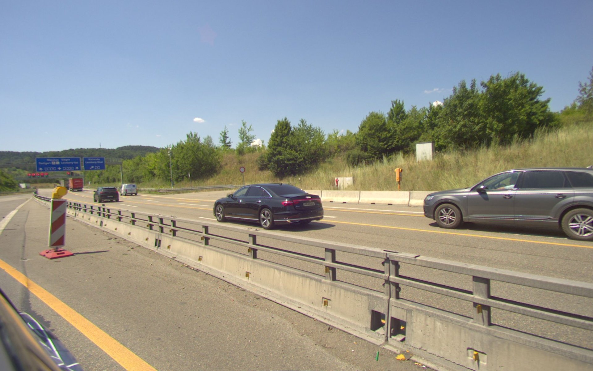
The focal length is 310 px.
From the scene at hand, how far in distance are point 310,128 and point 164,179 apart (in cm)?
3727

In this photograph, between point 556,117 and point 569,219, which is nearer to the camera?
point 569,219

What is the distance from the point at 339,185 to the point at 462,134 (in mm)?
9474

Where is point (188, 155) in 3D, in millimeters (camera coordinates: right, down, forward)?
(-19145, -5224, 56872)

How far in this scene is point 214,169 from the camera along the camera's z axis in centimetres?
5911

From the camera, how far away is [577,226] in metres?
7.12

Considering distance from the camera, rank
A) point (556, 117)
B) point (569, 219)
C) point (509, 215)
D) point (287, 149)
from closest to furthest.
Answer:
point (569, 219) → point (509, 215) → point (556, 117) → point (287, 149)

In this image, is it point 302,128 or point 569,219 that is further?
point 302,128

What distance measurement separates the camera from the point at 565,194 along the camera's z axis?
23.8ft

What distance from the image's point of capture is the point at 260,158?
55.5 m

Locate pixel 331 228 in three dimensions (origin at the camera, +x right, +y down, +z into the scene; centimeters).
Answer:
(107, 113, 825)

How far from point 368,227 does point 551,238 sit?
14.6 feet

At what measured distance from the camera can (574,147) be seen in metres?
16.8

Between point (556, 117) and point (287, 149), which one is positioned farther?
point (287, 149)

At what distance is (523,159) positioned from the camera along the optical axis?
682 inches

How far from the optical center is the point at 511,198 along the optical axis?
805cm

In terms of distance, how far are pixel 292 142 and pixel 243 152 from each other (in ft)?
56.4

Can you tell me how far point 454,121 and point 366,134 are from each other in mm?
20610

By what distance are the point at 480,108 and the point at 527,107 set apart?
309 centimetres

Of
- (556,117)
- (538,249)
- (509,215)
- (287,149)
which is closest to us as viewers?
(538,249)

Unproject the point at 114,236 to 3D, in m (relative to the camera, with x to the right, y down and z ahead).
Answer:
(-5.43, 1.54, 9.44)

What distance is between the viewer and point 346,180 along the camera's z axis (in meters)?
26.2

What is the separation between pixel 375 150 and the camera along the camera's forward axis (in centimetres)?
4107
